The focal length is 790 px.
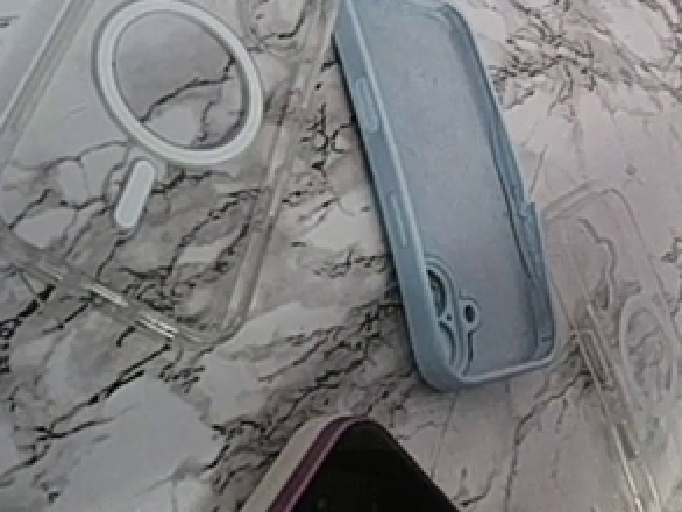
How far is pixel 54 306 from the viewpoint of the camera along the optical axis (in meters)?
0.179

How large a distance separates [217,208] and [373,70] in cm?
9.2

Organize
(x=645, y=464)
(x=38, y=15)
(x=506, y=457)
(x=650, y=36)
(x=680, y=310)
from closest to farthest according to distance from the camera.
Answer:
(x=38, y=15) < (x=506, y=457) < (x=645, y=464) < (x=680, y=310) < (x=650, y=36)

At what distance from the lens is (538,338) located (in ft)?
0.974

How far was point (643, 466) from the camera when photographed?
332mm

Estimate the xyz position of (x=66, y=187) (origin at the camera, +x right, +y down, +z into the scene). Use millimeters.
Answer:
(-69, -17, 189)

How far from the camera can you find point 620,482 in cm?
31.6

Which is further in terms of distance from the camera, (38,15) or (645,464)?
(645,464)

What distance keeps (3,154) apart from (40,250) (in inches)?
1.03

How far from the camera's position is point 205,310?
206mm

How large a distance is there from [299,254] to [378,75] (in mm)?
82

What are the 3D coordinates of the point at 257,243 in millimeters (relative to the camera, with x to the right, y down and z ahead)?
(-24, -4, 224)

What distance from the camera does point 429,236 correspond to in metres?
0.270

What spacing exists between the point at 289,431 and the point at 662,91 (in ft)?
1.227

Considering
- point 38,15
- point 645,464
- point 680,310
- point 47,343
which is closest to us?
point 47,343

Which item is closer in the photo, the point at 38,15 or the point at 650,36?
the point at 38,15

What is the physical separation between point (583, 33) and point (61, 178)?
32.6cm

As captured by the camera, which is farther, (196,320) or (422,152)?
(422,152)

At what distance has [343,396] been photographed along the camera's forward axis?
0.754 feet

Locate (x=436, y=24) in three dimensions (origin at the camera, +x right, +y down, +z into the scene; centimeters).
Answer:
(4.1, -9.4, 31.3)

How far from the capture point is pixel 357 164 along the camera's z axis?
263 mm

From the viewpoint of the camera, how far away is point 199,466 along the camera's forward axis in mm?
192

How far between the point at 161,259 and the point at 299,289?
45 mm
